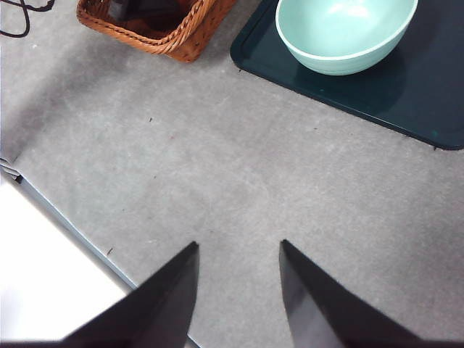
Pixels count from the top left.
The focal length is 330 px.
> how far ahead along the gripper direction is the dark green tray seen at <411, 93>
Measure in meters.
0.201
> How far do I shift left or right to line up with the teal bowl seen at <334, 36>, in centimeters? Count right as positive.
+10.0
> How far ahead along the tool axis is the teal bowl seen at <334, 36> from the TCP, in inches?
10.5
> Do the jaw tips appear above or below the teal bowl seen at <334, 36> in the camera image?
below
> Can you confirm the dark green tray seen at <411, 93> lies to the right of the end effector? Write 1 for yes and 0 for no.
1
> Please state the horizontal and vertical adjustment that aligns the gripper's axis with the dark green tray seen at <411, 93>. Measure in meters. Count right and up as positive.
(+0.158, +0.031)
